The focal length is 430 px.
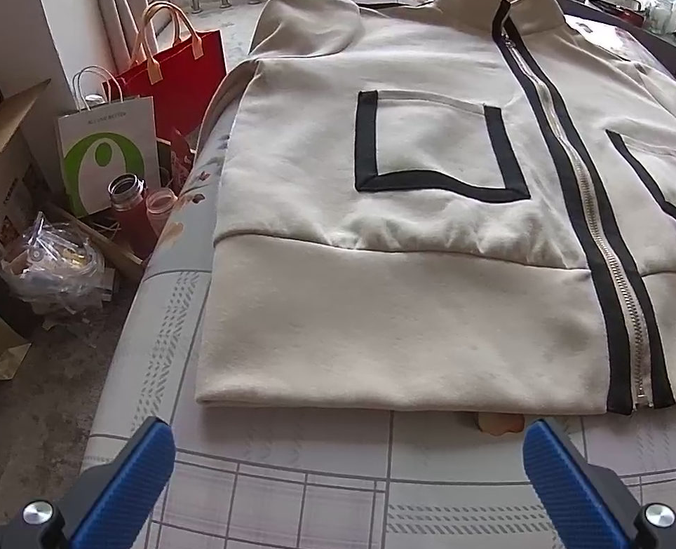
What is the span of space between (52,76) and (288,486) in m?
0.963

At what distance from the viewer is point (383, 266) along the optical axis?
0.227m

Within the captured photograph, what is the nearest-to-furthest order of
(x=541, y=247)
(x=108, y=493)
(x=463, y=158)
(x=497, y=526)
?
(x=108, y=493)
(x=497, y=526)
(x=541, y=247)
(x=463, y=158)

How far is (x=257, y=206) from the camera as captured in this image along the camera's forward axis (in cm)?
23.2

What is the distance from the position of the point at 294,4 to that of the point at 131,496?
0.501m

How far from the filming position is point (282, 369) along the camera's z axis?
0.186 meters

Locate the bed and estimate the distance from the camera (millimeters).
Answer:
(273, 507), 162 millimeters

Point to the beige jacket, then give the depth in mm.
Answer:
(414, 226), 242 mm

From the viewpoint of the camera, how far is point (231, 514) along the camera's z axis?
0.521ft

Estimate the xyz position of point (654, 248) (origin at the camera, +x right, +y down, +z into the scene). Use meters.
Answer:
(0.220, -0.022, 0.241)

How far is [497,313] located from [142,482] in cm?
18.3

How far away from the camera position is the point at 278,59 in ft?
1.101

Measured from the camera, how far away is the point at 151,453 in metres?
0.092

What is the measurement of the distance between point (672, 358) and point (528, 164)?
0.171 m

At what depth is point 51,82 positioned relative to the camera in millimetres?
720

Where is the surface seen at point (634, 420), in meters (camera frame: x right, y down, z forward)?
(0.160, 0.075, 0.182)

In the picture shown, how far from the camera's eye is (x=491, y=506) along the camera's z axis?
0.532ft

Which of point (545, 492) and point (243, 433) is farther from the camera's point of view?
point (243, 433)
